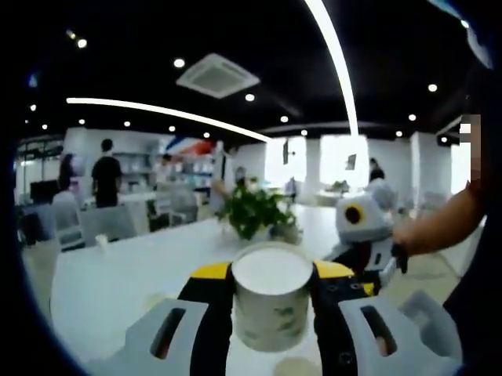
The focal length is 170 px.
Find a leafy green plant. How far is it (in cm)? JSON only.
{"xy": [252, 211], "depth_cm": 74.6}
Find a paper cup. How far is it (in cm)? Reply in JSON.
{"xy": [272, 273], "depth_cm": 9.2}
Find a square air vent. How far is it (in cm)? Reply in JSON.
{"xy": [215, 76], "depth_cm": 179.4}
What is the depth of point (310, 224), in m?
1.260
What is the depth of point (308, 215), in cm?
156.8
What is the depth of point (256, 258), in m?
0.106
